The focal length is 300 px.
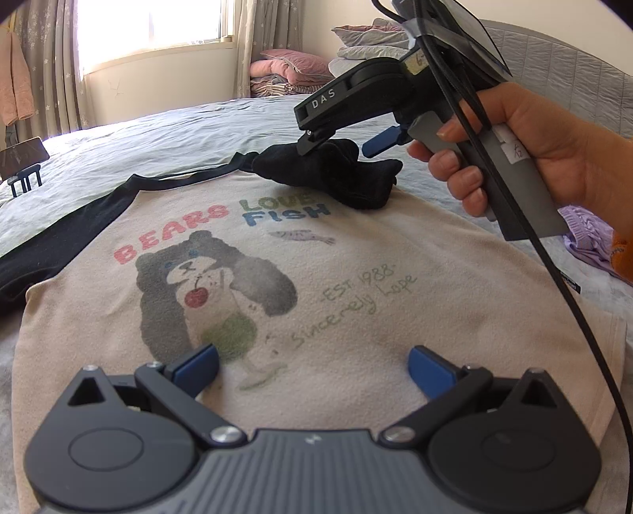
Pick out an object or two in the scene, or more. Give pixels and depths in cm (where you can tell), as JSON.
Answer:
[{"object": "beige T-shirt", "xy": [356, 277], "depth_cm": 19.1}, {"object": "purple garment", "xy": [586, 237]}]

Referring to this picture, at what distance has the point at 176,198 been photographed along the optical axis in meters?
0.282

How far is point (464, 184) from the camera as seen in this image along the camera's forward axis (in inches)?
6.20

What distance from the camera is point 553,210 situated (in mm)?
121

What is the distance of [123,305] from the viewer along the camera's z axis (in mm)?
162

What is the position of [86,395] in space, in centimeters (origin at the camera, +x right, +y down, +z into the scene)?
(-7.2, 3.7, 6.8)

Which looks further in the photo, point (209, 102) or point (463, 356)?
point (209, 102)

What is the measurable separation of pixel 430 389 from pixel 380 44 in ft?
5.010

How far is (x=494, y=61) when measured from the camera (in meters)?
0.120

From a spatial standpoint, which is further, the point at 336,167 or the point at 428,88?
the point at 336,167

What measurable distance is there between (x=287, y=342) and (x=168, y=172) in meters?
0.343

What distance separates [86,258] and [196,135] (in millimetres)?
493

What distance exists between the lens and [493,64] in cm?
11.4

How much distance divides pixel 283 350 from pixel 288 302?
3.5 centimetres

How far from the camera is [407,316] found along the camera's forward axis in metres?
0.165

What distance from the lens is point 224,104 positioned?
1.164 metres

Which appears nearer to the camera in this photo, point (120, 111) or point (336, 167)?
point (336, 167)

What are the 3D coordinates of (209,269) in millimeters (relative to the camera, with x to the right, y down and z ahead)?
(-70, -6, 193)
